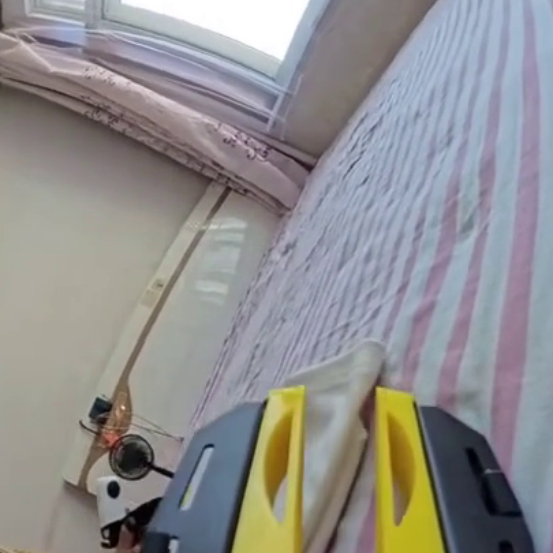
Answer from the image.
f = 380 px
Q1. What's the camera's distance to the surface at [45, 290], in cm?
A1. 251 cm

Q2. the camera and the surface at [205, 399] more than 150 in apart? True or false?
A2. false

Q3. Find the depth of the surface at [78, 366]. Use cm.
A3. 235 cm

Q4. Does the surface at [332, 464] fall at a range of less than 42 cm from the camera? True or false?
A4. true

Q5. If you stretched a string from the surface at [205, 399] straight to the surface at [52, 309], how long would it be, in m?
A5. 1.27 m

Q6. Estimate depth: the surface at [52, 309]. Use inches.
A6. 97 in

